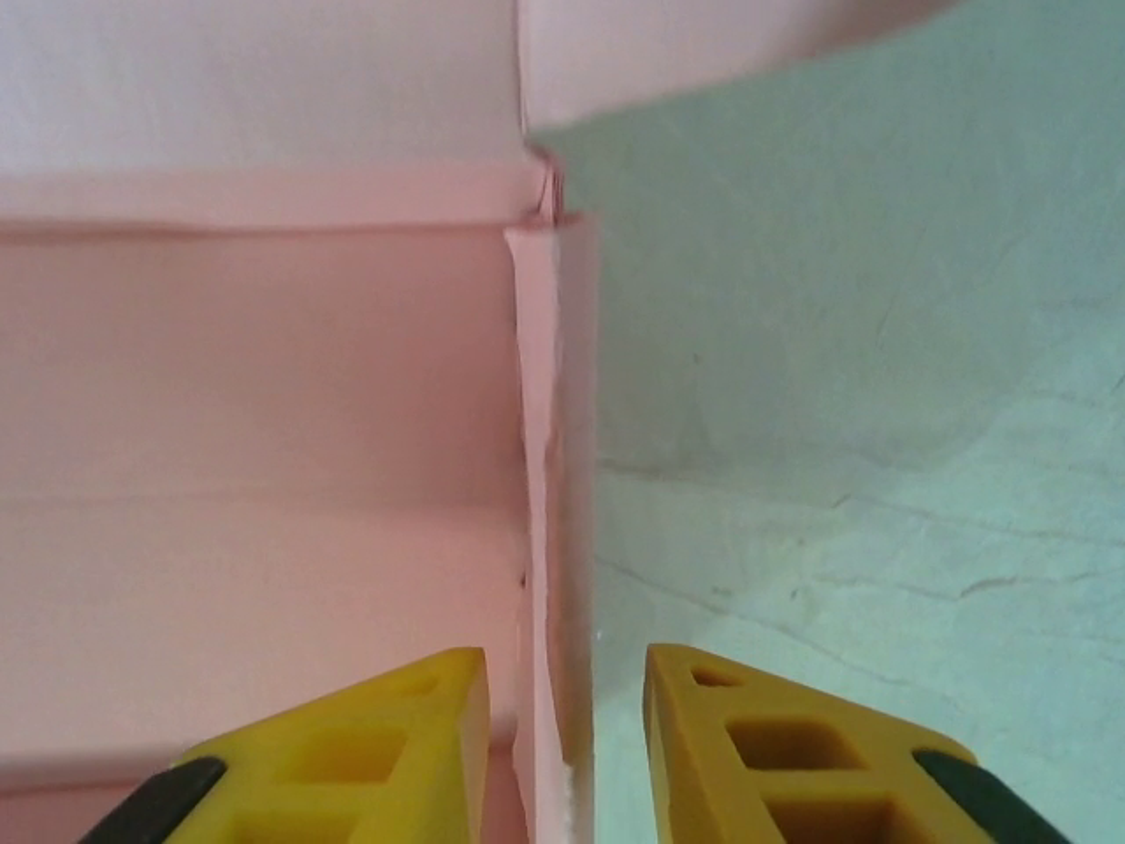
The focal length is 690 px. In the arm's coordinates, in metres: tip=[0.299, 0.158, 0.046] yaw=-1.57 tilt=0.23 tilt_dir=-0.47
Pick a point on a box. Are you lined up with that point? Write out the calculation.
Box: pixel (264, 440)
Spot straight below the gripper: (547, 588)
Offset right in the picture ≈ -0.046 m
Offset up in the picture ≈ 0.027 m
Picture right, in the arm's axes = (cos(yaw), sin(yaw)) = (cos(-1.57), sin(-1.57)) = (0.001, -1.000)
Picture up, in the arm's axes = (-sin(yaw), cos(yaw)) = (1.000, 0.001)
Move = offset right × picture right + offset up × picture up = -0.046 × (0.001, -1.000) + 0.027 × (1.000, 0.001) = (0.027, 0.046) m
Goal = tip + move = (0.299, 0.158) + (0.027, 0.046) = (0.326, 0.204) m
Distance to move = √(0.027² + 0.046²) = 0.053 m
Lined up (within 0.02 m)? 0.053 ≥ 0.02, so no
